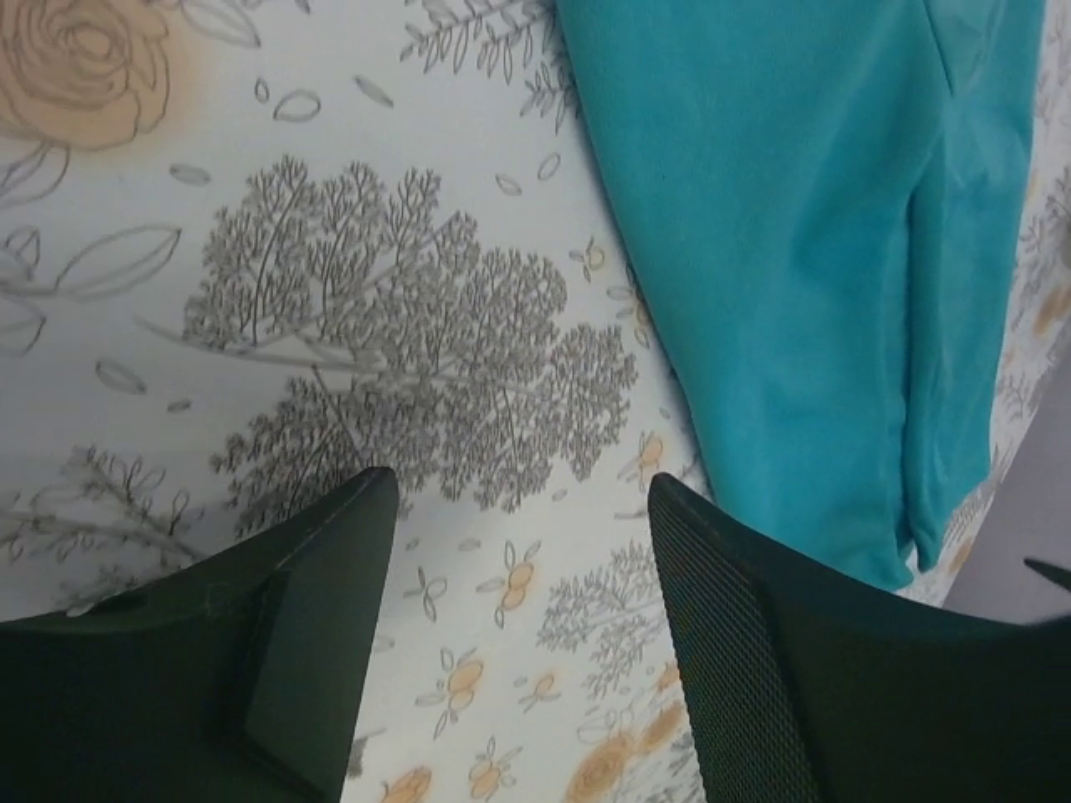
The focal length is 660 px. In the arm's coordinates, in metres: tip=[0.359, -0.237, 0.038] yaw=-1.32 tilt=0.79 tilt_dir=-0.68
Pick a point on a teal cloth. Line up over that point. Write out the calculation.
Teal cloth: pixel (812, 159)
Where the gripper would land: (454, 444)
Offset right in the picture: about 0.101 m
Offset up in the picture: about 0.066 m
Picture right, in the arm's axes = (cos(yaw), sin(yaw)) = (cos(-1.32), sin(-1.32)) = (0.248, -0.969)
Picture up, in the arm's axes = (-sin(yaw), cos(yaw)) = (0.969, 0.248)
Move = offset right * picture right + offset up * picture up = 0.101 * (0.248, -0.969) + 0.066 * (0.969, 0.248) = (0.089, -0.082) m
Target = tip + move = (0.359, -0.237) + (0.089, -0.082) = (0.448, -0.319) m
Length of the move = sqrt(0.089^2 + (-0.082)^2) = 0.121 m
Already lined up (within 0.02 m)? 0.121 >= 0.02, so no
